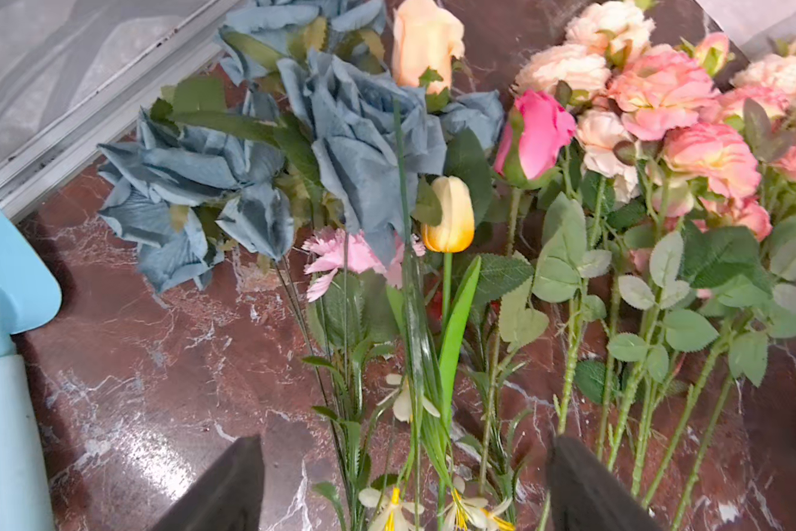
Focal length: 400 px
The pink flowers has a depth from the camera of 0.304 metres.
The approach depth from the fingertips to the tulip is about 0.158 metres.
